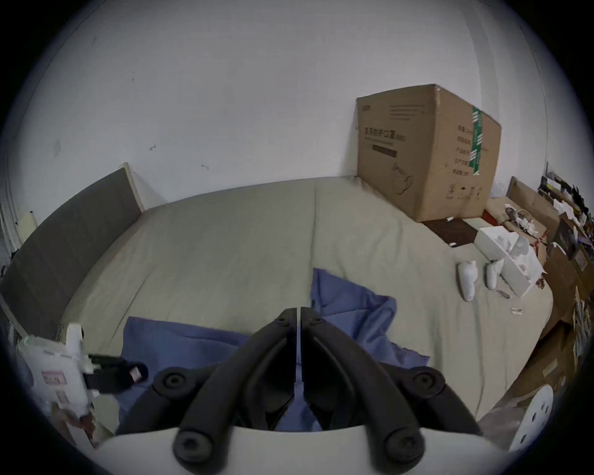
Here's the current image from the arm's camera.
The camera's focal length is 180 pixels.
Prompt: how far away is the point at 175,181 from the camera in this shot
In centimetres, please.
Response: 90.0 centimetres.

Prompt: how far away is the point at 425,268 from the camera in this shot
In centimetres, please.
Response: 36.2 centimetres.

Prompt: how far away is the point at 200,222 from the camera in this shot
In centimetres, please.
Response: 64.6 centimetres.

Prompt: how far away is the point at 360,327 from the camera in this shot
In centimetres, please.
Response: 27.0 centimetres.

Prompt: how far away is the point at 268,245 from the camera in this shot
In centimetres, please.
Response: 48.5 centimetres.

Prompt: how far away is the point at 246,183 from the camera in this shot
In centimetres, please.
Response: 98.6 centimetres.

